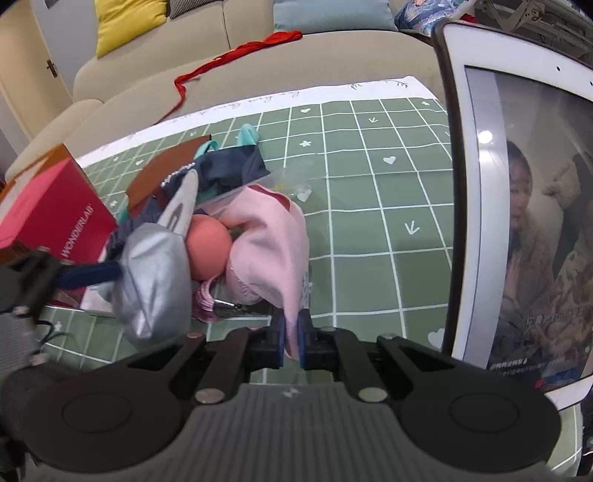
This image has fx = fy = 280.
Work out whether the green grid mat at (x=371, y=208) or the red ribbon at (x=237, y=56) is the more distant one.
red ribbon
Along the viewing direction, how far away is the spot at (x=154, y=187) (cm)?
26.4
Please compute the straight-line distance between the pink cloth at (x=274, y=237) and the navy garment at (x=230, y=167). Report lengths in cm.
12.4
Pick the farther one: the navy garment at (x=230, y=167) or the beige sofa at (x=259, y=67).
beige sofa
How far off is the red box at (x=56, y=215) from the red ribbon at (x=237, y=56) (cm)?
69.0
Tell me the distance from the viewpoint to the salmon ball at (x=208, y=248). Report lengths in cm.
18.9
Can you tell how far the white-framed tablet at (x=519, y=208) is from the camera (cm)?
8.1
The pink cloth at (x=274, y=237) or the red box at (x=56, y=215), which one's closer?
pink cloth
